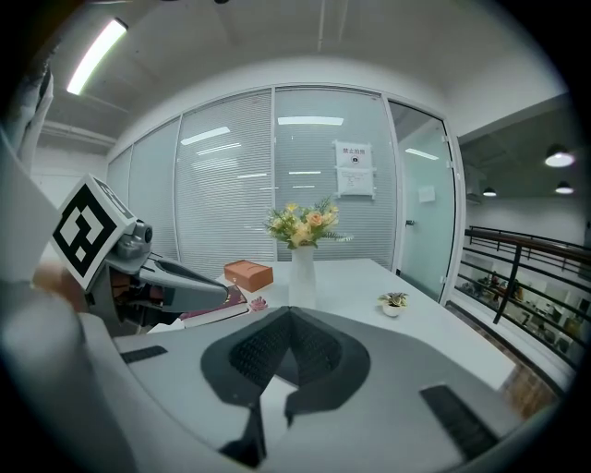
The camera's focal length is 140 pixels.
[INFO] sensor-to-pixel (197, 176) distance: 113.0 centimetres
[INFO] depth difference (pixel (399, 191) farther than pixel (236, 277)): 43.6 centimetres
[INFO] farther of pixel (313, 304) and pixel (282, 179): pixel (282, 179)
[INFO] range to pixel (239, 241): 120.6 centimetres
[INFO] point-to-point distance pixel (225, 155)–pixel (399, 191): 162.2 centimetres
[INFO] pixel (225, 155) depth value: 108.8 centimetres
